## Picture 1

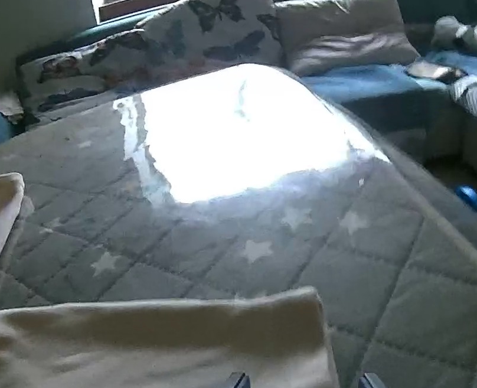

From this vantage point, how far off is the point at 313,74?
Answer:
Approx. 5.6 ft.
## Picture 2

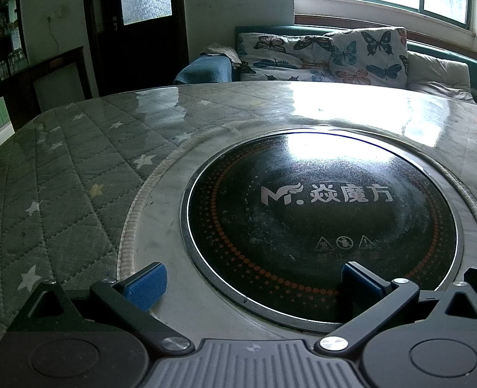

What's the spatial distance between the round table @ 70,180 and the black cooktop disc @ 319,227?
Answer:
Approx. 0.8 ft.
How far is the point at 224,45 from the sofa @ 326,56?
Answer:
Approx. 2.4 ft.
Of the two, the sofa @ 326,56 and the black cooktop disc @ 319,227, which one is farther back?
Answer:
The sofa.
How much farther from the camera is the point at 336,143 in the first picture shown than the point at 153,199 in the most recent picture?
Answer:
0.5 ft.
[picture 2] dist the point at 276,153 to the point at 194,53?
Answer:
Approx. 6.0 ft.
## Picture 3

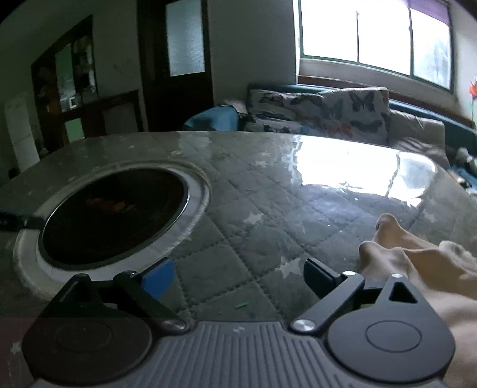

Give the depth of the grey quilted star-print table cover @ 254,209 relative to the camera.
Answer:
Approx. 0.8 ft.
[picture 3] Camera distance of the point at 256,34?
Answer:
Approx. 4.9 ft.
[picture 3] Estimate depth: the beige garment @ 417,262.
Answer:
Approx. 0.4 ft.
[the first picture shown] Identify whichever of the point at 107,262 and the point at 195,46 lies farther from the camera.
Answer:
The point at 195,46.
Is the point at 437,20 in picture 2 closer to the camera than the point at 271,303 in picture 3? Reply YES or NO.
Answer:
NO.
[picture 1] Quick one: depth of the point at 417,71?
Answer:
Approx. 5.2 ft.
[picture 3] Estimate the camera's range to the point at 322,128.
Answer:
Approx. 4.9 ft.
